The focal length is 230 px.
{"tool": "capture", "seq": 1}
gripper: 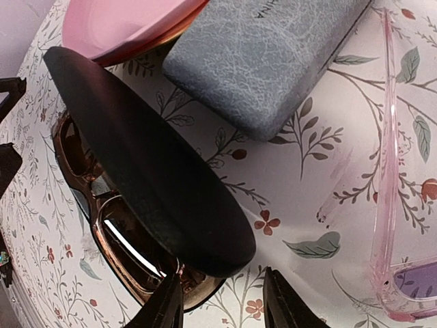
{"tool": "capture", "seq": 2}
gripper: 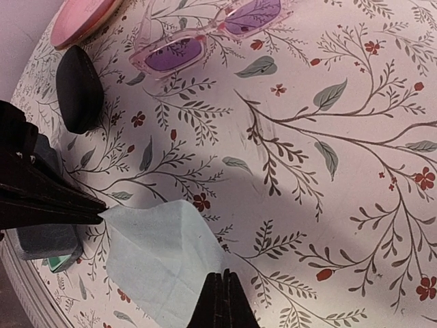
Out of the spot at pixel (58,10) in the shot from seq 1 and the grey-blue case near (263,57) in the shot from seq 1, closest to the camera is the grey-blue case near (263,57) in the shot from seq 1.
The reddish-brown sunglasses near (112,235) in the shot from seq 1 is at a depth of 0.106 metres.
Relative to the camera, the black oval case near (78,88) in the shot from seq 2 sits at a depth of 0.216 metres.
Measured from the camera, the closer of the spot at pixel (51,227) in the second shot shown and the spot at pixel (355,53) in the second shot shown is the spot at pixel (355,53) in the second shot shown.
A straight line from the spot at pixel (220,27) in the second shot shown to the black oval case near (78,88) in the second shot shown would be 0.164 metres long.
